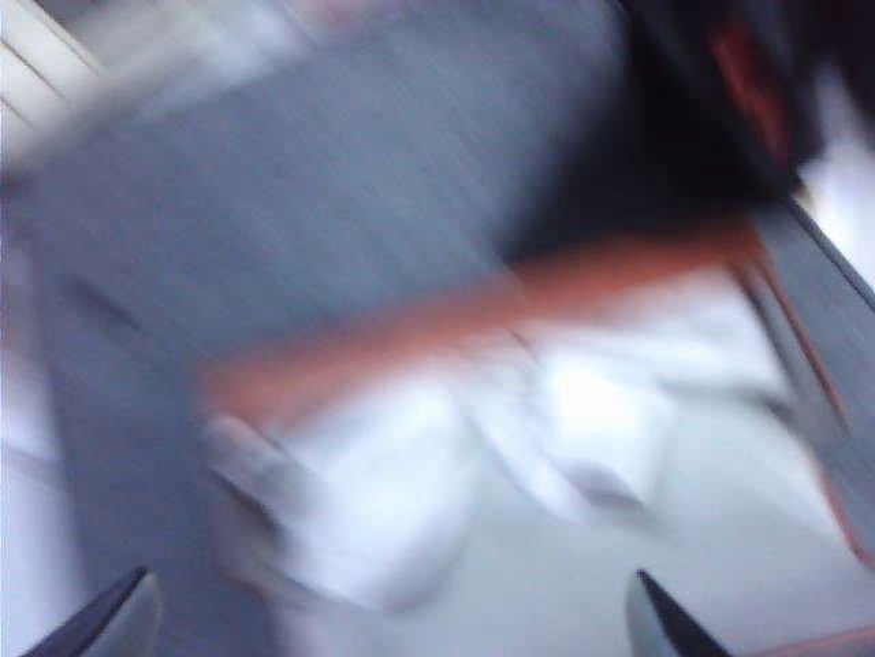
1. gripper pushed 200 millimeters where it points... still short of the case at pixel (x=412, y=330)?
no
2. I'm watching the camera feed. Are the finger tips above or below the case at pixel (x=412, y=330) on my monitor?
below
